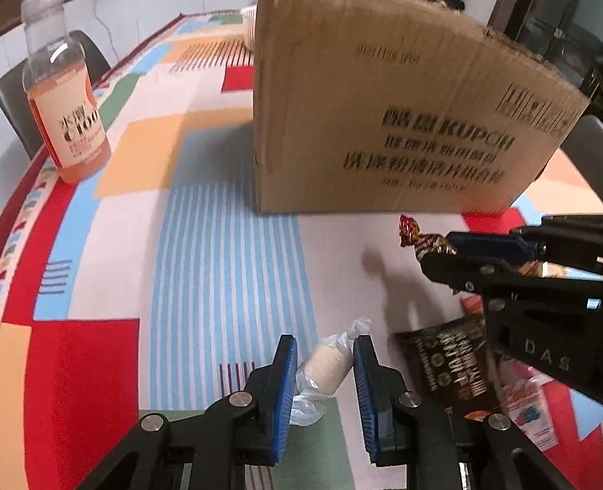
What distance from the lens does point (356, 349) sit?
0.366 feet

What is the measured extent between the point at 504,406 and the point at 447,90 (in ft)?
0.611

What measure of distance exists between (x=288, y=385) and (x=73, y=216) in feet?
0.773

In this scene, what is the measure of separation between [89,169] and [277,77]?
219mm

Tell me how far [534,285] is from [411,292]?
0.325 ft

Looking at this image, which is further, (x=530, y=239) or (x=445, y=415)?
(x=530, y=239)

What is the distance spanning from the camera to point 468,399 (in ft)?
0.420

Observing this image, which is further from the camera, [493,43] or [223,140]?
[223,140]

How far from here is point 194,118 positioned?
291 mm

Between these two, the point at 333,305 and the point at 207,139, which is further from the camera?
the point at 207,139

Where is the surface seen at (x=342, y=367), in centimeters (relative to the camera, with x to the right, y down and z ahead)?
(1.7, 5.1, 11.4)

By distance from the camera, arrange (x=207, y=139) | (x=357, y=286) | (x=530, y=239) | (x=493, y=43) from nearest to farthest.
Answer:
(x=493, y=43)
(x=530, y=239)
(x=357, y=286)
(x=207, y=139)

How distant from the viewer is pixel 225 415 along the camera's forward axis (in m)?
0.070

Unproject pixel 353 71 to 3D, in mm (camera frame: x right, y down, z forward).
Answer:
(23, -83, 122)

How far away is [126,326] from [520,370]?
0.819 feet

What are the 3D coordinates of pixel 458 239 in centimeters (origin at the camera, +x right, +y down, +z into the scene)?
(9.3, -0.5, 15.8)

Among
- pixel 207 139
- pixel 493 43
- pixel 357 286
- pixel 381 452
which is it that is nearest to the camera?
pixel 381 452

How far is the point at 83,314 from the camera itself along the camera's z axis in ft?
0.506

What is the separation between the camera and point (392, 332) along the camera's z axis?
0.548 feet

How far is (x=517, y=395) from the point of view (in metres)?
0.131

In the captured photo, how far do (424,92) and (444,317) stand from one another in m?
0.140

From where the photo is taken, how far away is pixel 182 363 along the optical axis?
14.6cm

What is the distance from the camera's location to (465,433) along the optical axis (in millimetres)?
60
